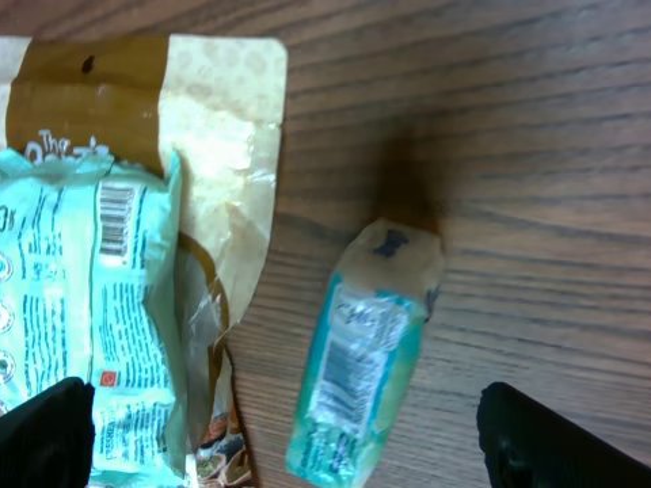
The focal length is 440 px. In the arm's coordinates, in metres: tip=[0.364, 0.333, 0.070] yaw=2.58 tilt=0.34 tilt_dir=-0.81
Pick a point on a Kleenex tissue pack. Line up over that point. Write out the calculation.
Kleenex tissue pack: at (362, 355)
Where the gripper would land: (325, 347)
Gap right in the image ≈ 0.010 m
Gap up in the image ≈ 0.001 m
Image right, in the arm's axes = (cos(yaw), sin(yaw)) = (cos(2.58), sin(2.58)) = (-0.846, 0.533)
Image up, in the arm's axes = (-sin(yaw), cos(yaw)) = (-0.533, -0.846)
Move = gap right × image right + gap up × image up = 0.010 × (-0.846, 0.533) + 0.001 × (-0.533, -0.846) = (-0.009, 0.004) m
New position = tip + move = (0.364, 0.333) + (-0.009, 0.004) = (0.355, 0.337) m
Distance to move = √((-0.009)² + 0.004²) = 0.010 m
Lined up already (within 0.02 m)? 0.010 < 0.02, so yes
